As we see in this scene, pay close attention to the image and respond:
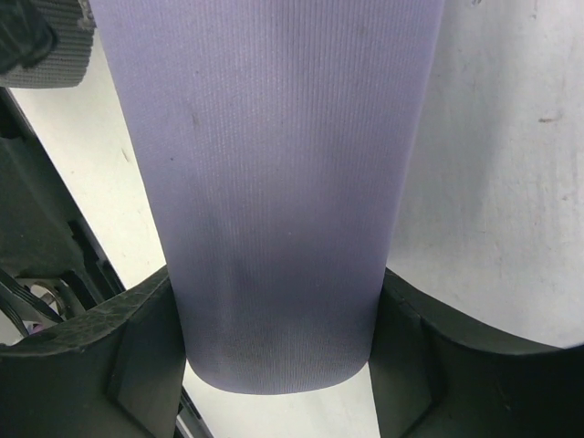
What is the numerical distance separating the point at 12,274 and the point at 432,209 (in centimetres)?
31.2

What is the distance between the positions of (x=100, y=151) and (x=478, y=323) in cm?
17.7

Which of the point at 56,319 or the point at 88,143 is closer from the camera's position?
the point at 88,143

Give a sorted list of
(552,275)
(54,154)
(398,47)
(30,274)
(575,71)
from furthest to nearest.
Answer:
(30,274) → (54,154) → (552,275) → (575,71) → (398,47)

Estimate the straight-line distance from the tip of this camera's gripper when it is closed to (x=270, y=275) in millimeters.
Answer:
57

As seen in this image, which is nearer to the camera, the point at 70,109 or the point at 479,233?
the point at 479,233

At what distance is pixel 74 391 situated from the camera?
6.1cm

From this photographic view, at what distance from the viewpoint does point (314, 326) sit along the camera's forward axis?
10.3 centimetres

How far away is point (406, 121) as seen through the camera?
0.08 meters

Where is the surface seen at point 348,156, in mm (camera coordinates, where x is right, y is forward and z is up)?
(11, 79, 12)

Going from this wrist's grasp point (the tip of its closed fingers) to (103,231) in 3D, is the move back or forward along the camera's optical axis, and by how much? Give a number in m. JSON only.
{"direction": "forward", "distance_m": 0.073}

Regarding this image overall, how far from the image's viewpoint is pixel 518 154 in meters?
0.12

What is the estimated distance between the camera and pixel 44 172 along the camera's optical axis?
224mm

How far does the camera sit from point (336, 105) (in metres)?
0.07

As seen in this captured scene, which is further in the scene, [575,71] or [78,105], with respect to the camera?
[78,105]

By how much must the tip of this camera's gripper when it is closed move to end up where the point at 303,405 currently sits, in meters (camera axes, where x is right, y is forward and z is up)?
(0.012, 0.086, -0.093)

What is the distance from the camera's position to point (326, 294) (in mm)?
98

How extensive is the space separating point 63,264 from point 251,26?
256 millimetres

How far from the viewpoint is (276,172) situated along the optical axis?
0.08m

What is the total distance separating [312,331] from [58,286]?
0.24m

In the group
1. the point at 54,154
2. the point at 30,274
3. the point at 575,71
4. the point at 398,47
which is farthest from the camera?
the point at 30,274

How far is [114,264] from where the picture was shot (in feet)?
0.77

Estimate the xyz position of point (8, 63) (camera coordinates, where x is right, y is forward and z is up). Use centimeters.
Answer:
(-5.1, 7.0, 2.8)

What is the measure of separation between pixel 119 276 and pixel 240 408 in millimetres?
122

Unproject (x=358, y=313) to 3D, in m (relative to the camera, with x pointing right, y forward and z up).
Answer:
(0.017, 0.105, -0.025)

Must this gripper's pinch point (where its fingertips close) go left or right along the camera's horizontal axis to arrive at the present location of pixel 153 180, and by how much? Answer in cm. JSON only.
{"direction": "left", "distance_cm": 2.4}

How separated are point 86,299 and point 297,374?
21.2 cm
